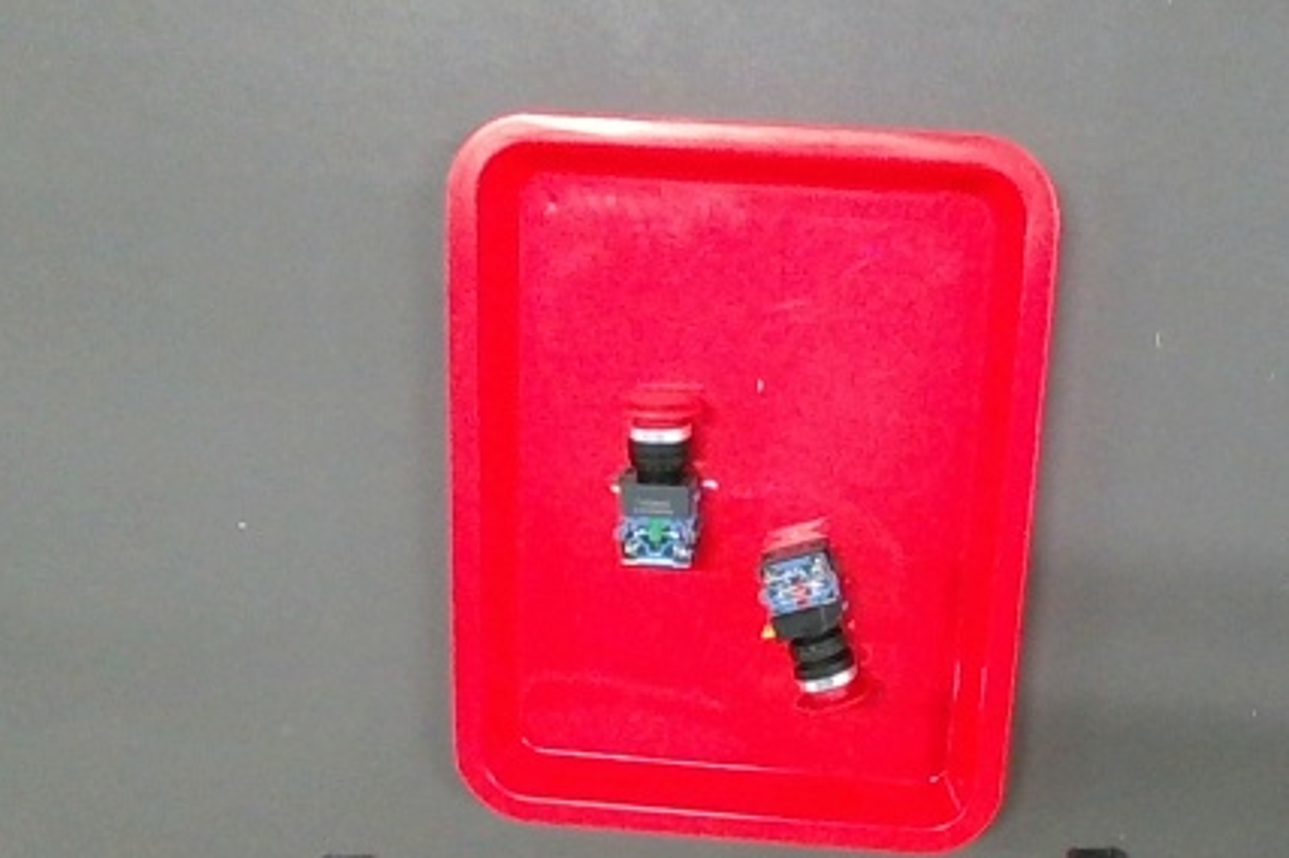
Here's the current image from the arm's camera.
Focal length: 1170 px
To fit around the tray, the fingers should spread 26.9cm.
